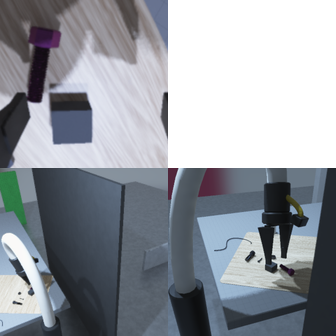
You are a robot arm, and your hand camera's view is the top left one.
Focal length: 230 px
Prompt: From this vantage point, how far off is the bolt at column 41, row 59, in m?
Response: Roughly 0.151 m.

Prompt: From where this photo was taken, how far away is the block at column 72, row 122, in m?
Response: It's roughly 0.159 m from the lens.

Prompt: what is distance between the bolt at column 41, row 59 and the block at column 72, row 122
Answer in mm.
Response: roughly 48 mm

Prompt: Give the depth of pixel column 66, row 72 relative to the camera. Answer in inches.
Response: About 6.7 in from the camera.

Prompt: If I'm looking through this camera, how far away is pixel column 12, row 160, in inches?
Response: 6.9 in.

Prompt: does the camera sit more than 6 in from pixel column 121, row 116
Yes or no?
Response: yes

